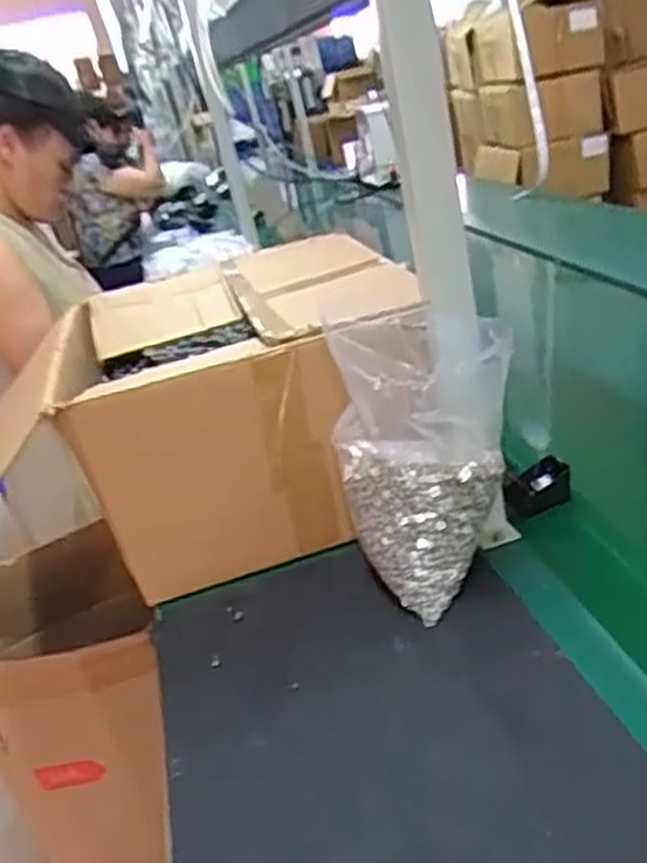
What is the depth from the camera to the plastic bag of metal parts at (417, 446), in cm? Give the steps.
Opposite edges: (413, 307), (435, 625)
Real size across the view ≈ 27.1 cm
Size in pixels = √((435 - 413)² + (625 - 307)²) = 319 px
Focal length ≈ 850 px
Distance from the camera = focal length · real size / size in pixels = 850 · 27.1 / 319 = 72.2 cm
